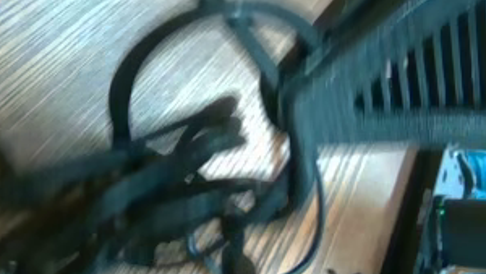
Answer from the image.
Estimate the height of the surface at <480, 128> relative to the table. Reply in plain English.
Measured up from the table, the surface at <480, 128> is at 16.2 cm.
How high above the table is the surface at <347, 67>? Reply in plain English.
The surface at <347, 67> is 14.3 cm above the table.
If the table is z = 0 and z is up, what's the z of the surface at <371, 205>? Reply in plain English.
Relative to the table, the height of the surface at <371, 205> is 0.0 cm.
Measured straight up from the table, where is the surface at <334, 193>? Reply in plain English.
The surface at <334, 193> is 0.0 cm above the table.
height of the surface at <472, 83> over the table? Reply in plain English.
Relative to the table, the height of the surface at <472, 83> is 16.2 cm.
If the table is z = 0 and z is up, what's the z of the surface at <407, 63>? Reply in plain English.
Measured up from the table, the surface at <407, 63> is at 15.3 cm.
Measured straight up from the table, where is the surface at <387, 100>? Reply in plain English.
Relative to the table, the height of the surface at <387, 100> is 14.8 cm.
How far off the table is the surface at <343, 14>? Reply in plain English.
Measured up from the table, the surface at <343, 14> is at 14.0 cm.
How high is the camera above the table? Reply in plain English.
The camera is 19.4 cm above the table.
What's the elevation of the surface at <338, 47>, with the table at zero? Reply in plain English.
Relative to the table, the height of the surface at <338, 47> is 14.1 cm.
